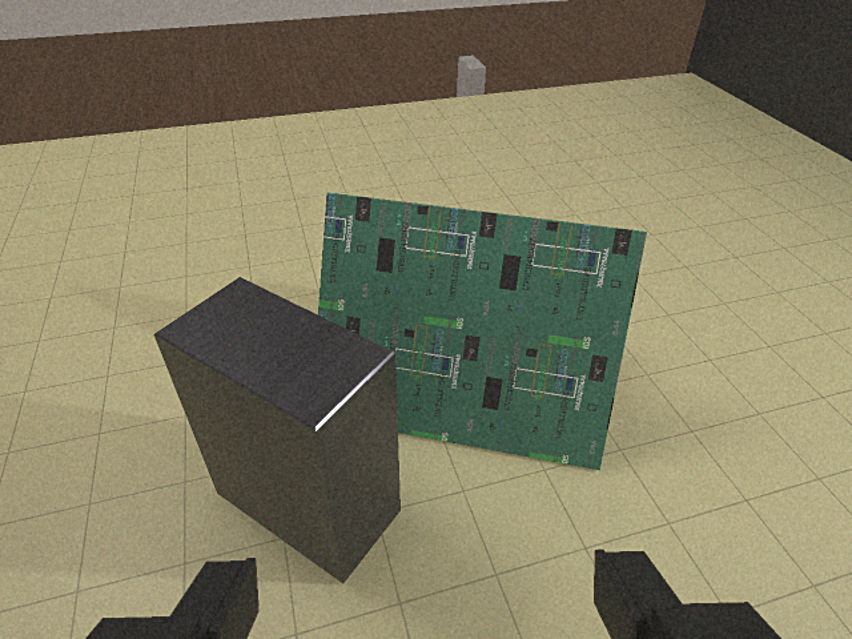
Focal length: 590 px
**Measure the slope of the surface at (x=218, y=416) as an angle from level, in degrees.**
90°

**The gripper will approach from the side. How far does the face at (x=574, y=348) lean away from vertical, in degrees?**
29°

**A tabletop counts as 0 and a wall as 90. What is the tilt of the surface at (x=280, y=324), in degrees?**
0°

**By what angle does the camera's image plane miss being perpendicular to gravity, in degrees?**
49°

